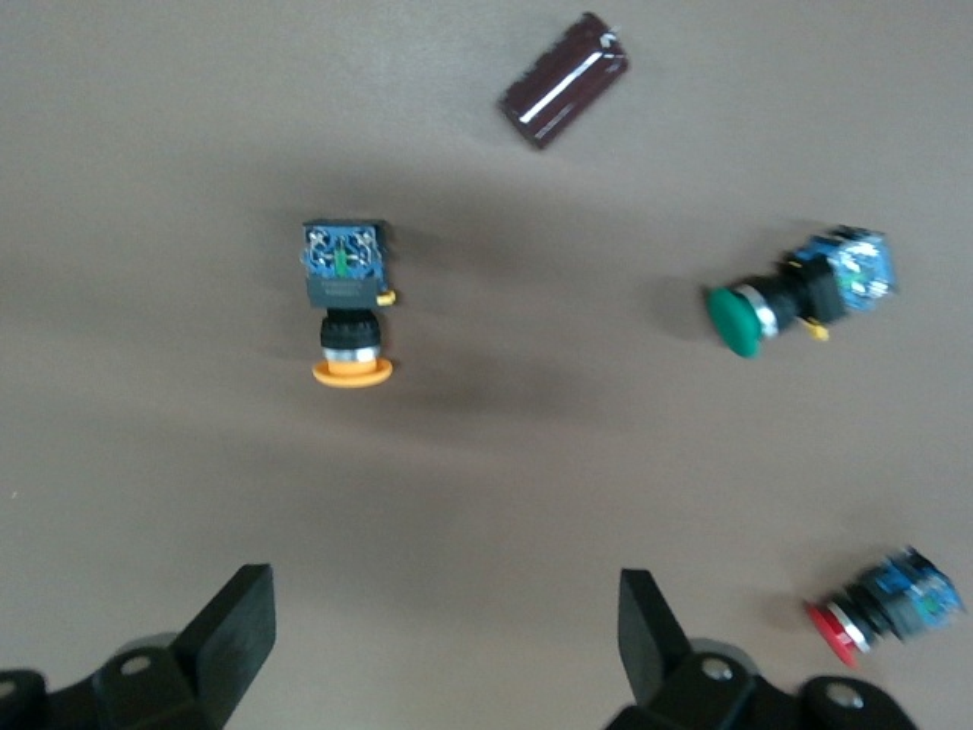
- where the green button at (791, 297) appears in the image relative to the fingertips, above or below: above
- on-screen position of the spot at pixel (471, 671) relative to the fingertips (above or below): below
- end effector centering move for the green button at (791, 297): 157 mm right and 79 mm up
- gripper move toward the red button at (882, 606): 250 mm right, 106 mm down and 176 mm forward
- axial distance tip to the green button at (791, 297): 126 mm
